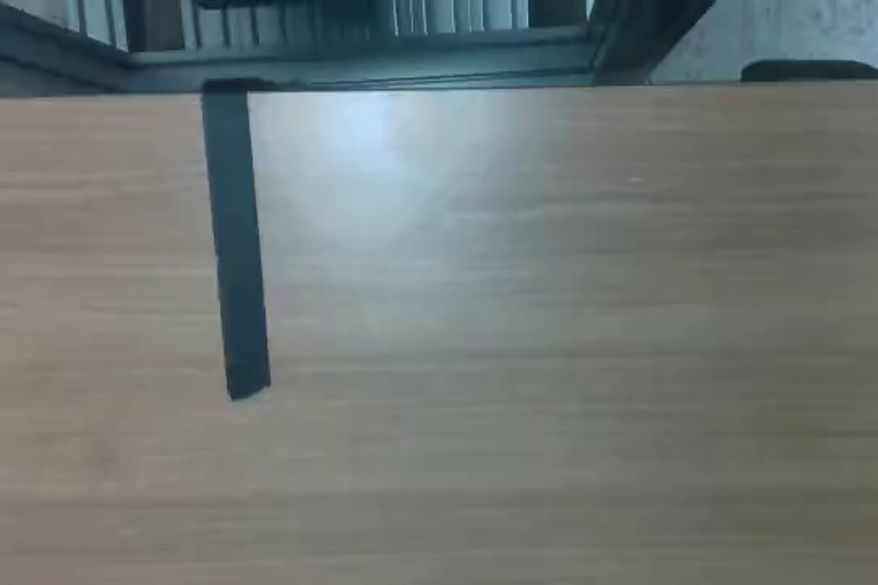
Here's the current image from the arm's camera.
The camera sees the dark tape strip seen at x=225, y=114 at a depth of 0.508 m.
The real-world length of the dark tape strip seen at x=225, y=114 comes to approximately 0.158 m.
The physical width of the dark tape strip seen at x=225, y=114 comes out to 0.024 m.
